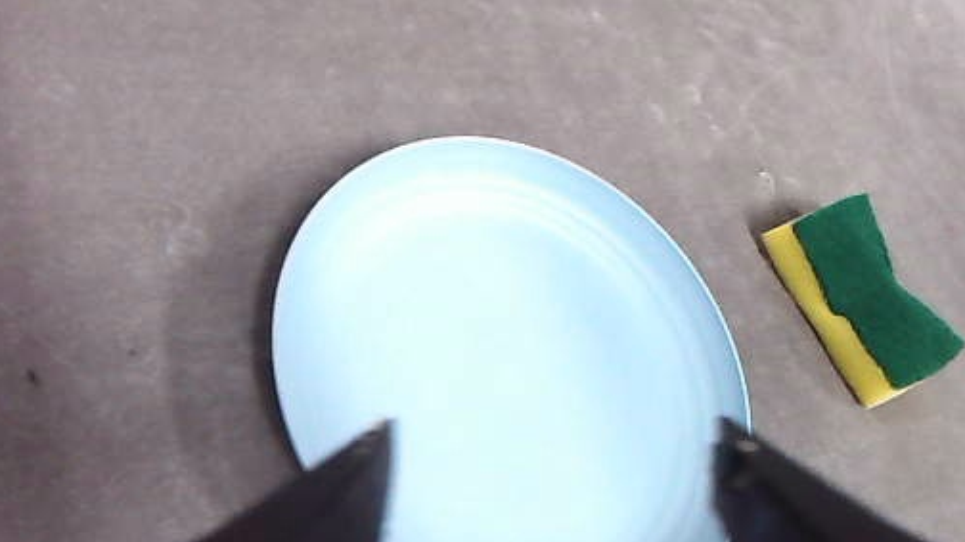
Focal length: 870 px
Q: Which direction, right or left, would a robot push the plate at (477, 295) to get it to the sponge?
A: Right
Q: Does forward motion of 100 mm put the gripper's fingertips on the far side of the point level with the sponge?
A: No
